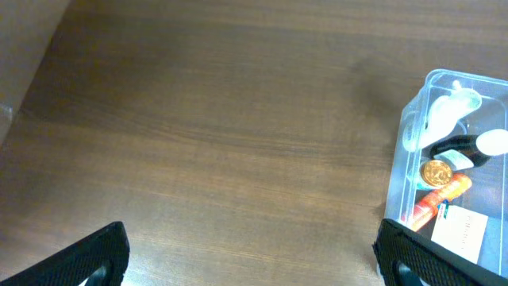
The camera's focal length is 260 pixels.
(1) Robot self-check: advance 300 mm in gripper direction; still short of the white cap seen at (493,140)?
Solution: no
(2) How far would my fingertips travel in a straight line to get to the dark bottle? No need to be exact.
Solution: 394 mm
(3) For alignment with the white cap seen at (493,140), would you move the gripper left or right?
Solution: right
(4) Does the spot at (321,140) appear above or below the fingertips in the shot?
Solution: above
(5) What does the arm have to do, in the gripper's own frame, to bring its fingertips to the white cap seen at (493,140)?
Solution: right by 308 mm, then down by 69 mm, then forward by 228 mm
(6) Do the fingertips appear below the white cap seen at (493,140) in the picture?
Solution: yes
